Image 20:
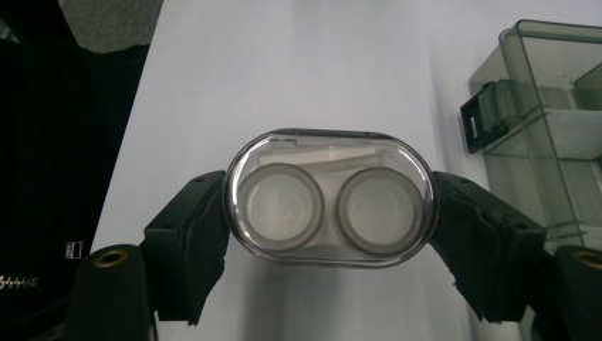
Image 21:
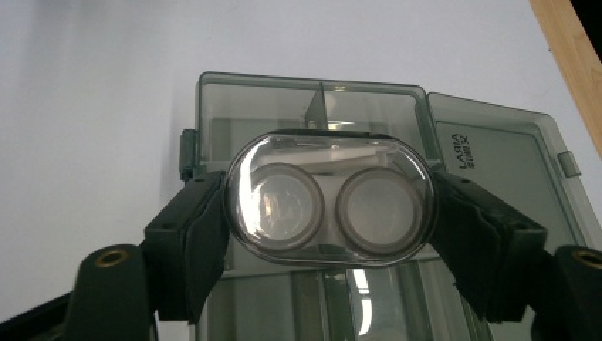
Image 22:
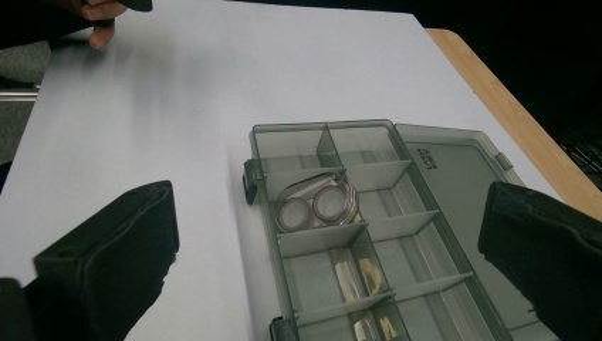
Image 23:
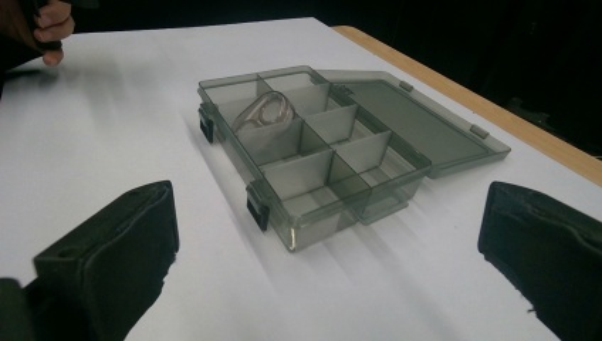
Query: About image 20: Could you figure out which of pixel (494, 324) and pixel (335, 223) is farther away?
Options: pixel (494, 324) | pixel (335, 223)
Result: pixel (494, 324)
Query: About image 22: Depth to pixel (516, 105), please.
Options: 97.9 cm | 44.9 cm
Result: 44.9 cm
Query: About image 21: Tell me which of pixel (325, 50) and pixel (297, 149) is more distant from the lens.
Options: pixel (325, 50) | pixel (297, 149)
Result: pixel (325, 50)
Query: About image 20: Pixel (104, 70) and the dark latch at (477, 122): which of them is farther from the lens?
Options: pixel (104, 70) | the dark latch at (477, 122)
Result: pixel (104, 70)
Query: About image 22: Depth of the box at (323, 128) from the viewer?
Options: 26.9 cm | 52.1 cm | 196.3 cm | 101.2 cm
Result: 26.9 cm
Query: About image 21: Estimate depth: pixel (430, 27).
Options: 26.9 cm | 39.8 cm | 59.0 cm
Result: 26.9 cm
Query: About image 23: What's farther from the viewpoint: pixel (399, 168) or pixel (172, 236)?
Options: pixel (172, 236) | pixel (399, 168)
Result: pixel (399, 168)
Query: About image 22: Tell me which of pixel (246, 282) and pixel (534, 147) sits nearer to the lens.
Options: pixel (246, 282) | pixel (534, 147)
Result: pixel (246, 282)
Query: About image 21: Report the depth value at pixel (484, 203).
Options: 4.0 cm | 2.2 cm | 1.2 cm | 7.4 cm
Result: 7.4 cm
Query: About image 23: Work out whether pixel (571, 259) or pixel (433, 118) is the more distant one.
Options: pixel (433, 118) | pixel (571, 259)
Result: pixel (433, 118)
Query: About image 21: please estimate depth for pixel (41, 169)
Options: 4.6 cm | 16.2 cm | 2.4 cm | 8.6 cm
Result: 16.2 cm
